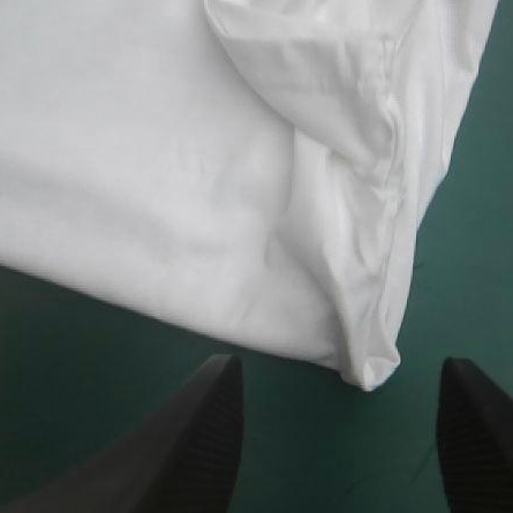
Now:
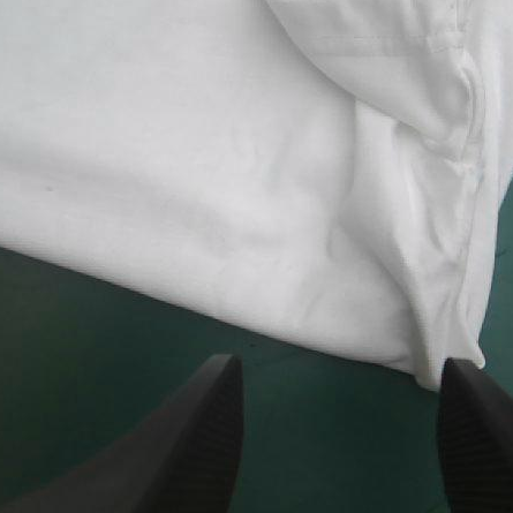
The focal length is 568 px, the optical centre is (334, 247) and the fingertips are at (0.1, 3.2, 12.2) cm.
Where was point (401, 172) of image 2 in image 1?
[332, 194]
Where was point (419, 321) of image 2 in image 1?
[343, 325]
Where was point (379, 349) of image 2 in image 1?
[308, 349]
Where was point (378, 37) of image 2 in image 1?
[316, 78]
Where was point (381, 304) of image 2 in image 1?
[310, 310]
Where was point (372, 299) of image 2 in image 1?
[303, 304]
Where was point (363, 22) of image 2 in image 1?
[303, 64]
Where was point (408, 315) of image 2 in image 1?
[334, 319]
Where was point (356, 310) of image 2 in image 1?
[289, 314]
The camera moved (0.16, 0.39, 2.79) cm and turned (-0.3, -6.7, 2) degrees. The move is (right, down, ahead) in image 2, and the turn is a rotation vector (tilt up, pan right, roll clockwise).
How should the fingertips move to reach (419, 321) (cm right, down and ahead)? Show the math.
Same point in image 1: (343, 325)
Lens distortion: small
Corrected for the turn = (343, 325) rotated by (0.3, 6.7, -2) degrees = (413, 321)
Parallax in x = 413 − 419 = -6 px, too small to triangulate
Estimated depth ≈ 20.3 cm
Right of the camera = (x − centre x) × depth ÷ focal length = (419 − 334) × 20.3 ÷ 568 = 3.0 cm
Down from the camera = (y − centre y) × depth ÷ focal length = (321 − 247) × 20.3 ÷ 568 = 2.6 cm
From the fingertips = (right, down, depth) − fingertips = (3.0, 2.6, 20.3) − (0.1, 3.2, 12.2) = (2.9, -0.6, 8.1) cm
Between the fingers? no
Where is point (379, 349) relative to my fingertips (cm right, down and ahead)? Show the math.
Same point in image 1: (308, 349)
Lens distortion: small
Corrected for the turn = (308, 349) rotated by (0.3, 6.7, -2) degrees = (378, 346)
Parallax in y = 346 − 349 = -3 px, too small to triangulate
Estimated depth ≈ 21.8 cm
Right of the camera = (x − centre x) × depth ÷ focal length = (379 − 334) × 21.8 ÷ 568 = 1.7 cm
Down from the camera = (y − centre y) × depth ÷ focal length = (349 − 247) × 21.8 ÷ 568 = 3.9 cm
From the fingertips = (right, down, depth) − fingertips = (1.7, 3.9, 21.8) − (0.1, 3.2, 12.2) = (1.6, 0.7, 9.6) cm
Between the fingers? no
